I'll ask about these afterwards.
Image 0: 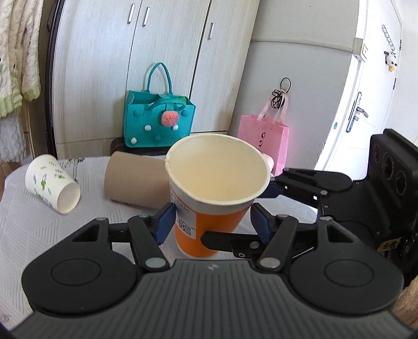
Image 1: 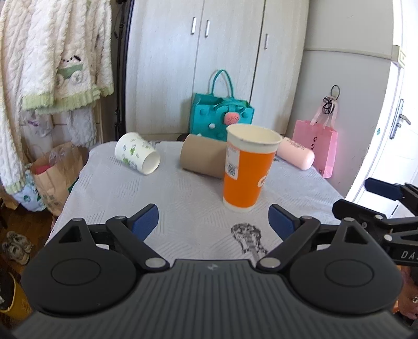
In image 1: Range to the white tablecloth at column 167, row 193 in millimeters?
345 millimeters
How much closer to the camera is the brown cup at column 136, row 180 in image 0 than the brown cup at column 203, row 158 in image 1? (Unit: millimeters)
128 millimeters
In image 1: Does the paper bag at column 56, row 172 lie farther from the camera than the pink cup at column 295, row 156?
yes
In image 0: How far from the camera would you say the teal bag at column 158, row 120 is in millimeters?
754 millimeters
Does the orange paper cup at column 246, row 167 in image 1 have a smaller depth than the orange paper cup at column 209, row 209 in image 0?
no
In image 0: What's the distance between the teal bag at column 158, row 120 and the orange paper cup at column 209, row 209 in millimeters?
691 millimeters
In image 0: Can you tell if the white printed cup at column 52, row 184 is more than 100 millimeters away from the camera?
yes
